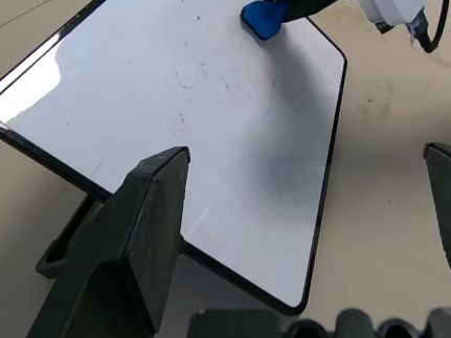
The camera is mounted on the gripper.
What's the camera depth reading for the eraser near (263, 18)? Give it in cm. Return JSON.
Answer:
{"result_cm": 33.6}
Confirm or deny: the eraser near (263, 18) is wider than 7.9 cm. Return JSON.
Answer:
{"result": false}
